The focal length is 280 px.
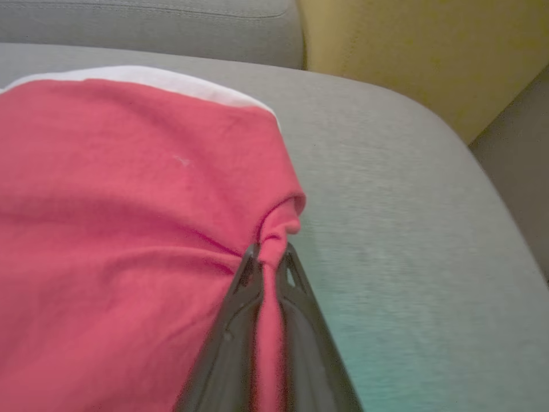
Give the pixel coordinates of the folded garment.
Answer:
(72, 200)

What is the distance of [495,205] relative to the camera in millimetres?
220

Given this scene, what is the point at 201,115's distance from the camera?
17.3 cm

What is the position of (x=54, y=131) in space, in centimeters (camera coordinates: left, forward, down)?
(12.1, 15.2, -4.1)

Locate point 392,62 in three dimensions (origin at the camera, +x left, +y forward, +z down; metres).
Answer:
(-0.145, 0.362, -0.177)

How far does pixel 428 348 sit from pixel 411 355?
11mm

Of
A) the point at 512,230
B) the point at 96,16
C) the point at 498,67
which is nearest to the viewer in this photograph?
the point at 512,230

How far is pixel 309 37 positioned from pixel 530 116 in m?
0.343

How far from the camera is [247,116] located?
17.5cm

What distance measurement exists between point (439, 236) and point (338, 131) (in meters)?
0.104

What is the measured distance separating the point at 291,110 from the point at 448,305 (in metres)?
0.172

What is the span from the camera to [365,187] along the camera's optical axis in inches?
7.39

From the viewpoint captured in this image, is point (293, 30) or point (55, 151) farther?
point (293, 30)

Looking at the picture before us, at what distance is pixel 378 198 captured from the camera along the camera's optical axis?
184mm

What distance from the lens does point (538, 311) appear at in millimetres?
167

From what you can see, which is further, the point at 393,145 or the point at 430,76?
the point at 430,76

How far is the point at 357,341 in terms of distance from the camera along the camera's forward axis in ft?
0.414

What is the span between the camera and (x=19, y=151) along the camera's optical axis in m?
0.138
